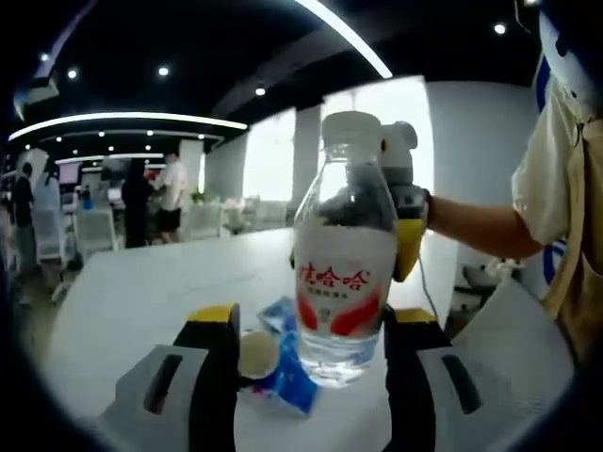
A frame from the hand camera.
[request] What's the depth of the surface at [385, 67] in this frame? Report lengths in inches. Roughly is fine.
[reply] 68 in
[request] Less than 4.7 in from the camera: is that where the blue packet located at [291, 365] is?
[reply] No
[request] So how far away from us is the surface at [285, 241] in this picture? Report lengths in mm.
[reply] 1126 mm
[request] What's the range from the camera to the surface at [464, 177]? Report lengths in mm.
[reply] 1714 mm
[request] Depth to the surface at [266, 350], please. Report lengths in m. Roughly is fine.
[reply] 0.22 m
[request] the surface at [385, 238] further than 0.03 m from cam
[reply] Yes
